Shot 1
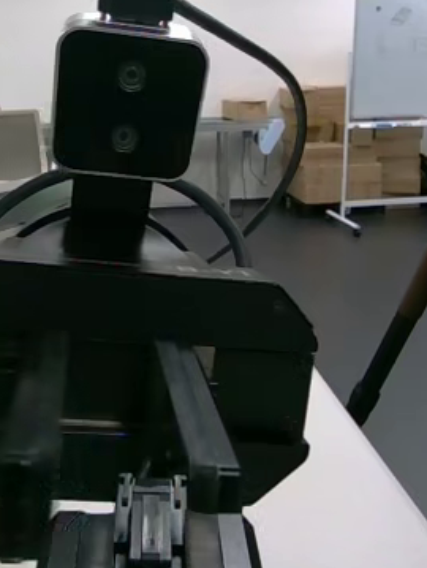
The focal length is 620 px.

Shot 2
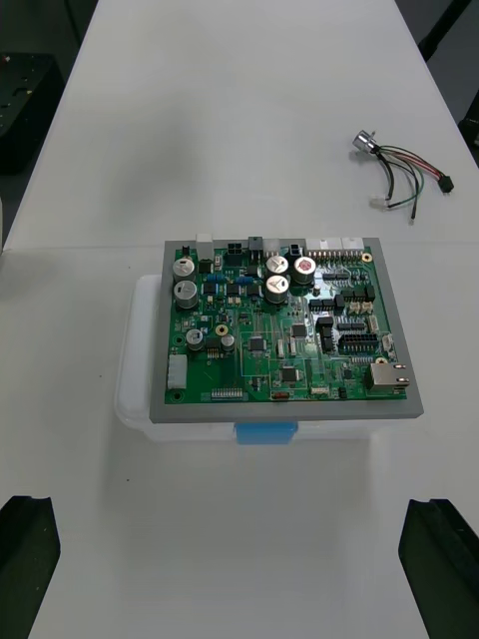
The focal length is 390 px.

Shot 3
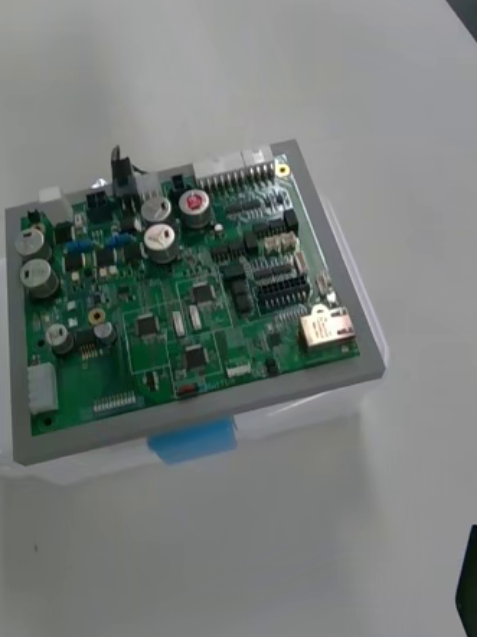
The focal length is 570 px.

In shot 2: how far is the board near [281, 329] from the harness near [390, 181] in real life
Close to 0.43 meters.
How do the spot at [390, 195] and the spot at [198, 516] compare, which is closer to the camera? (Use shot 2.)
The closer one is the spot at [198, 516].
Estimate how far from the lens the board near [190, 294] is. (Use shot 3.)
Its depth is about 0.31 meters.
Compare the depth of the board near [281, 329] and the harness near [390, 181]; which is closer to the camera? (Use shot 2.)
The board is in front.
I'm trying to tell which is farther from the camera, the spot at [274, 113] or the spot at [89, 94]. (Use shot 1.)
It's the spot at [274, 113].
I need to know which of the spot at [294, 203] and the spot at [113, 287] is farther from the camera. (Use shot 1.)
It's the spot at [294, 203].
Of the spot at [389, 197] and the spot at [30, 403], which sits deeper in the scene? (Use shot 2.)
The spot at [389, 197], it's more distant.
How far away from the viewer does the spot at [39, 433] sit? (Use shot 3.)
Roughly 0.29 meters from the viewpoint.
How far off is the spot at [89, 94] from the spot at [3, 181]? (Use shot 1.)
About 4.34 meters apart.
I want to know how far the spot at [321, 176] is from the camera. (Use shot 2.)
0.61 meters, roughly.
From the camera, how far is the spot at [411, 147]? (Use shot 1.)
4.64 meters or so.
